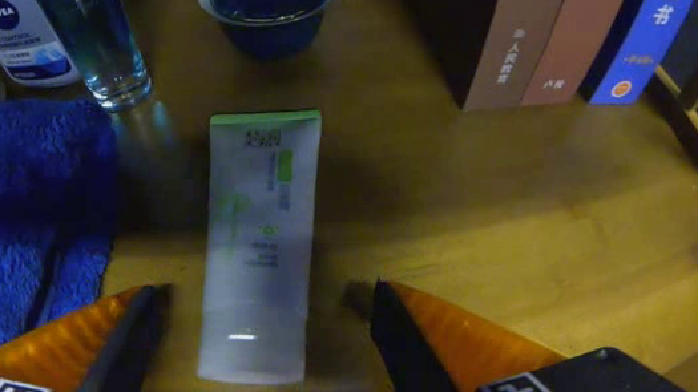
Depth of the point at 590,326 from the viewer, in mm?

About 166 mm.

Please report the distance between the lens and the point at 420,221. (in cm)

About 19.2 cm.

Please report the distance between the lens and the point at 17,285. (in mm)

About 108 mm.

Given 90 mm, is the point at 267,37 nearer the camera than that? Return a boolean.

False

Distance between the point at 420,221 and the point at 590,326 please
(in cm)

About 10.1 cm.

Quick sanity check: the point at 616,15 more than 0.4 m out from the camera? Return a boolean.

False

